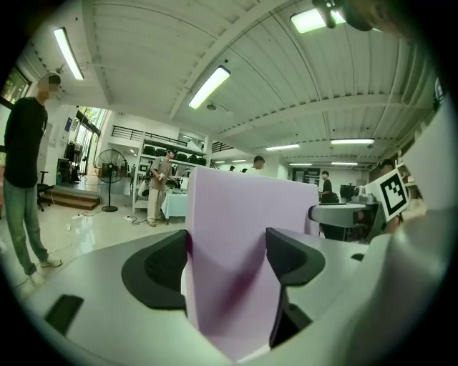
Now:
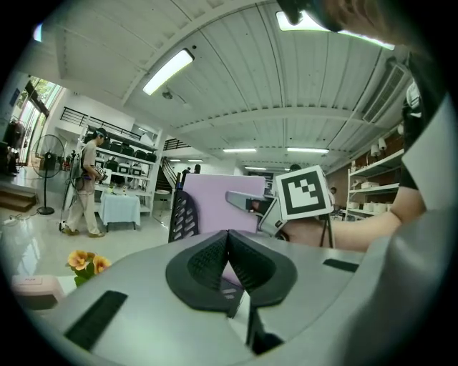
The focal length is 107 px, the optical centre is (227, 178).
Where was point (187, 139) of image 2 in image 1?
[230, 142]
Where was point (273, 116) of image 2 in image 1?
[312, 111]
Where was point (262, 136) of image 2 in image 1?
[304, 131]
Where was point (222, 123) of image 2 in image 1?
[262, 123]
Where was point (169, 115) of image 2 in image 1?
[212, 122]
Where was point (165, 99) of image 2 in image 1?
[210, 110]
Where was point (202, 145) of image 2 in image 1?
[244, 146]
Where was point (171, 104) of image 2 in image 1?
[215, 113]
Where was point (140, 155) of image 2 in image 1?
[193, 160]
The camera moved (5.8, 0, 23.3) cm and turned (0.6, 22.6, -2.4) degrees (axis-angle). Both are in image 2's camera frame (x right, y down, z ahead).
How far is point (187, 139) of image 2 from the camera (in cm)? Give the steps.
Same point in image 1: (230, 142)
Lens distortion: small
Corrected for the turn = (230, 142) rotated by (-0.6, -22.6, 2.4) degrees = (188, 140)
Shift in x = 188 - 187 = 1 px, too small to triangulate
Depth ≈ 378.1 cm
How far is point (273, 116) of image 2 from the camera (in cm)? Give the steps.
Same point in image 1: (312, 111)
Lens distortion: too large to triangulate
Depth ≈ 191.9 cm
